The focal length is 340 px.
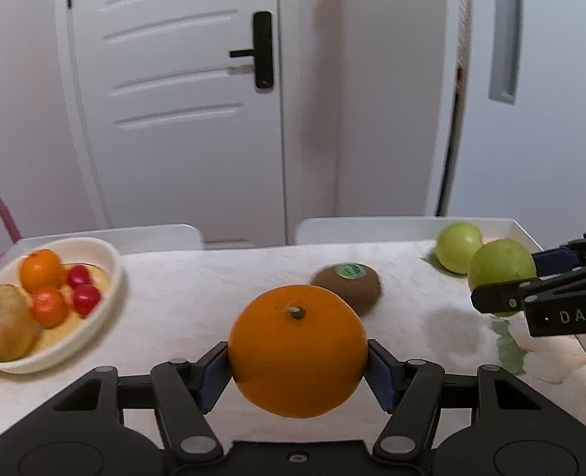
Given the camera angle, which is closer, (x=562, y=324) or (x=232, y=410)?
(x=562, y=324)

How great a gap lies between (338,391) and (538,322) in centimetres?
9.5

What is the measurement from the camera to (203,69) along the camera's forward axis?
1.02 metres

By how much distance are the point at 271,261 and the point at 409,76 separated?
346 mm

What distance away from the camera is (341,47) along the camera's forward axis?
939mm

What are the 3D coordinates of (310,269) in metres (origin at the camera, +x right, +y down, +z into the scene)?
(0.018, 0.032, 0.341)

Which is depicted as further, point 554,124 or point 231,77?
point 231,77

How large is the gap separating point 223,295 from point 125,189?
1.13 metres

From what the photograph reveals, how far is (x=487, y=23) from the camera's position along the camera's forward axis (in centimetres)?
29.9

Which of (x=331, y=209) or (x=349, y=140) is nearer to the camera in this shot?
(x=349, y=140)

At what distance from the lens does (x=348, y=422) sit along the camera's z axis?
0.650 ft

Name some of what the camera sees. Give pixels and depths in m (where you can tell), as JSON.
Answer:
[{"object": "yellowish apple", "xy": [0, 324]}, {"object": "kiwi", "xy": [348, 286], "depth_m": 0.272}, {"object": "table", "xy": [194, 301], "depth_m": 0.305}, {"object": "bowl", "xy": [111, 295], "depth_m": 0.266}]

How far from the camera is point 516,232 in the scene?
0.35 metres

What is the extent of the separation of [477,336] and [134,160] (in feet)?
4.13

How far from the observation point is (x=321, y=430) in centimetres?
19.4

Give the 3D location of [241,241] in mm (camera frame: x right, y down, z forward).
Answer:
(-213, 14, 1387)

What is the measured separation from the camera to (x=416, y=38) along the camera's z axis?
393mm

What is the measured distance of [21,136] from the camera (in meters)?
0.79
